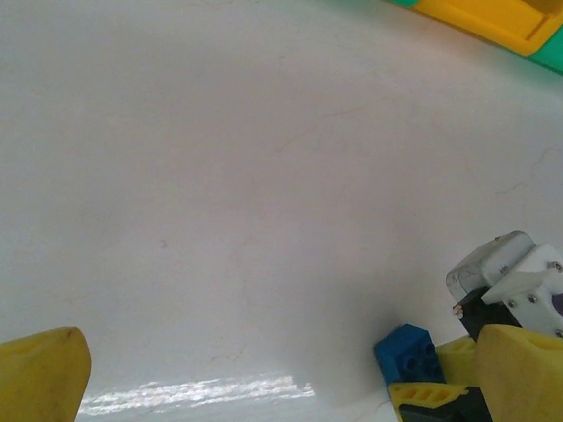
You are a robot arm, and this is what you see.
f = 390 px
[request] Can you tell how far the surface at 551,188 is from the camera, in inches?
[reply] About 13.6 inches.
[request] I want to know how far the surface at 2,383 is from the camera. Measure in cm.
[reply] About 6.7 centimeters.
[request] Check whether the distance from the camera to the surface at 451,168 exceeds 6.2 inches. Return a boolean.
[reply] True
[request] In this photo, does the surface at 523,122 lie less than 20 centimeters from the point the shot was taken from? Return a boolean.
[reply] False
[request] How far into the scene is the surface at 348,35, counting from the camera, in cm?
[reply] About 25.3 centimeters.
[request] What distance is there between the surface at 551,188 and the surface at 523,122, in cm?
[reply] About 6.7 centimeters.
